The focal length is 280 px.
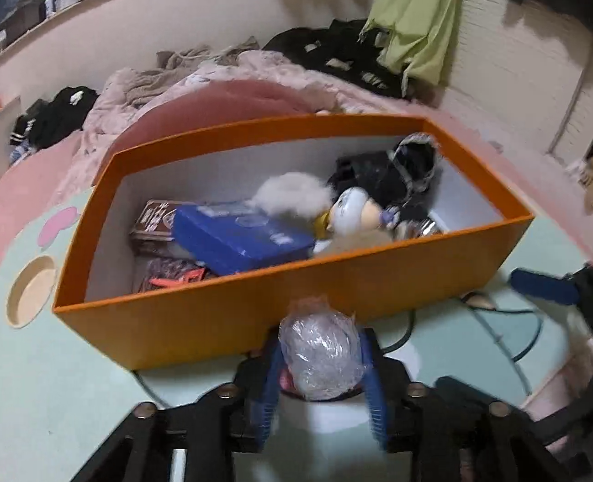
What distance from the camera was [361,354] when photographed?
0.318 feet

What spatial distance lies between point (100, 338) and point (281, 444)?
0.10 m

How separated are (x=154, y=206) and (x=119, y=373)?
11.5cm

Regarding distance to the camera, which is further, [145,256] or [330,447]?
[145,256]

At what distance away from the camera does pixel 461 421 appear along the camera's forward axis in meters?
0.06

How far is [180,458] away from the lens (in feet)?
0.32

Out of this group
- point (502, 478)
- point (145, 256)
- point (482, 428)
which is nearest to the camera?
point (502, 478)

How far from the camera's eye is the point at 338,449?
10.5cm

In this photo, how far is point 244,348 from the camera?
0.14 metres

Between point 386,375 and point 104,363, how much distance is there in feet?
0.55

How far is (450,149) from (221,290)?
0.18 meters

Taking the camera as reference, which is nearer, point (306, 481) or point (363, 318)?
point (306, 481)

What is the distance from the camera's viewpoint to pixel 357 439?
108 mm

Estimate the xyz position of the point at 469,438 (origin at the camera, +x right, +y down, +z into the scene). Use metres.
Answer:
(0.048, 0.055, 0.053)

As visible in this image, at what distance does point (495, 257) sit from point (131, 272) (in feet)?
0.76

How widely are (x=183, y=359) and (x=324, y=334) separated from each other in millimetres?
85

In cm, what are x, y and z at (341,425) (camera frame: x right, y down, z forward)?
(2.1, 8.9, 11.4)

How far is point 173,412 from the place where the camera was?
0.229 feet

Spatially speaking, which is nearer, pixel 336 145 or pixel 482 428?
pixel 482 428

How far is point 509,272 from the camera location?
17.4cm

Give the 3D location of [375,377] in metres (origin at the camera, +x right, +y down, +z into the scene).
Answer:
(0.025, 0.044, 0.081)

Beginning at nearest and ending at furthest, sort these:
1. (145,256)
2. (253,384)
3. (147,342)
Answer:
(253,384) → (147,342) → (145,256)

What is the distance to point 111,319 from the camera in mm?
95
